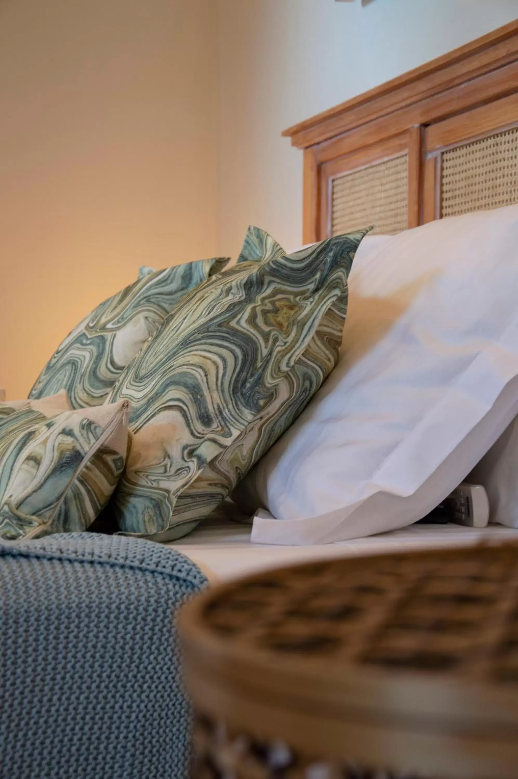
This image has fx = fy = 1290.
(1) I need to know: is the marbled green throw pillow at (228, 379) over 4m from the camera? (Y/N)
Solution: N
(2) Depth of the surface at (516, 295) from the viewer?
Solution: 1.55m
(3) the surface at (172, 515) further than 0.8m from cam
(Y/N)
Solution: Y
(4) Compute the depth of the surface at (301, 296) in camera coordinates.
Solution: 1.62m
(5) What's the distance to the surface at (381, 632) from the camera position?
Solution: 0.90m
(6) Using depth, how far is the marbled green throw pillow at (228, 379) from the surface at (301, 296)?
Solution: 0.15m
(7) Find the distance between the surface at (381, 632) and the surface at (516, 295).
Solution: 0.75m
